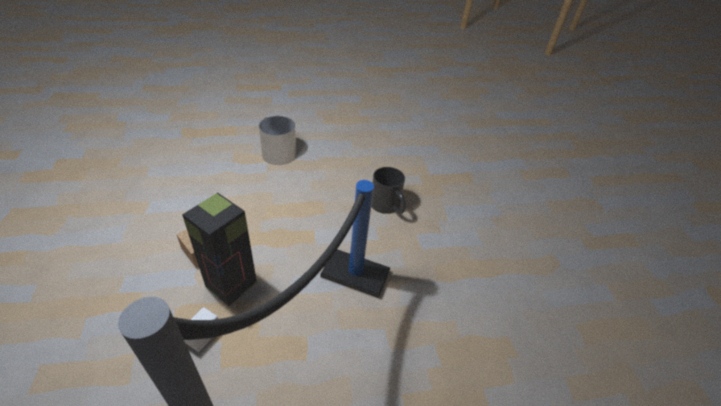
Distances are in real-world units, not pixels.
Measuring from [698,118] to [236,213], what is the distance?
1.533 m

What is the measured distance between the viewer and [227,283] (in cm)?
68.2

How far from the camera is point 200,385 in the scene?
0.277 metres

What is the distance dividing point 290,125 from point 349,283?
1.514 ft

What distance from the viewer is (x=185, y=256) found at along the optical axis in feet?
2.595

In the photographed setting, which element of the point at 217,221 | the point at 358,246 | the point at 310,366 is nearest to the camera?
the point at 217,221

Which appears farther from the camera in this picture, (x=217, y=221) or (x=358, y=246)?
(x=358, y=246)

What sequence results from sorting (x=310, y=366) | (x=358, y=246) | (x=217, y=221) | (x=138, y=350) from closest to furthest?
(x=138, y=350), (x=217, y=221), (x=310, y=366), (x=358, y=246)

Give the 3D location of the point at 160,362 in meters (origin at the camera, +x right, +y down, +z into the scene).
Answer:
(-0.111, 0.089, 0.227)

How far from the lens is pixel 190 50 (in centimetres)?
144.6

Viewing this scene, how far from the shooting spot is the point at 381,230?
2.881 feet

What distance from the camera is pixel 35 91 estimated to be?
117.9 cm

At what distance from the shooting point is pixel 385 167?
91.1 centimetres

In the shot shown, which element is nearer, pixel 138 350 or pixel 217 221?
pixel 138 350

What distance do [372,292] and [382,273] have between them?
4.7 centimetres

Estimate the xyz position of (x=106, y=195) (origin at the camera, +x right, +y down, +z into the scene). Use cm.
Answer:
(-55.8, -1.7, 89.6)

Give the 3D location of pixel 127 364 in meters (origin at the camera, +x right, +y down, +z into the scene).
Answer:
(-0.362, 0.251, 0.633)

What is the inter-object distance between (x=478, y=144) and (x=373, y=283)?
584 mm

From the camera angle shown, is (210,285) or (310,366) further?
(210,285)

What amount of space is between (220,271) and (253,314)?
332 mm

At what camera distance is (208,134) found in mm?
1089

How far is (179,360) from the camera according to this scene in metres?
0.238

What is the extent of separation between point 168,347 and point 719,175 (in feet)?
4.674
